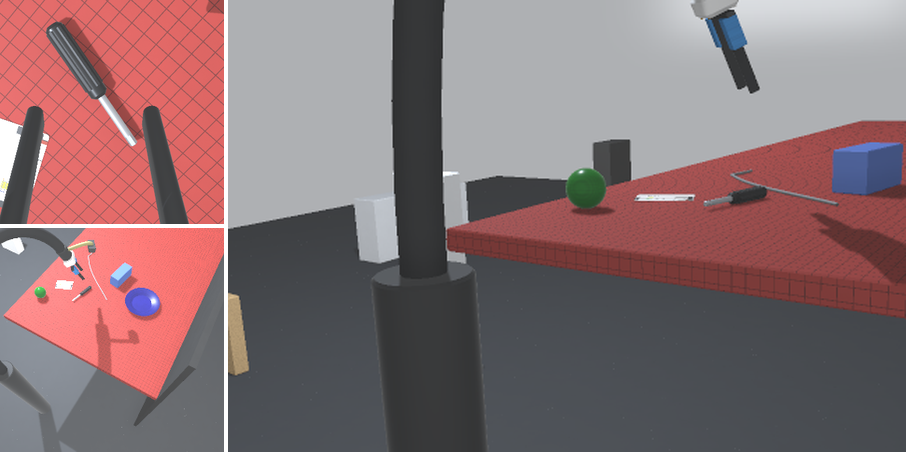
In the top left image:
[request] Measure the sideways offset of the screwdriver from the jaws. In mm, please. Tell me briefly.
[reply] Roughly 7 millimeters left.
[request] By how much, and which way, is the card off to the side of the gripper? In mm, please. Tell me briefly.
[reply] 87 millimeters left to line up with the card.
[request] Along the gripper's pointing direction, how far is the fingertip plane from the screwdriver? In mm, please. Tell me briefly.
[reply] Around 126 millimeters to go.
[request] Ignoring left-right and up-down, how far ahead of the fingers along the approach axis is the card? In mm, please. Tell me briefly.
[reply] Around 112 millimeters to go.
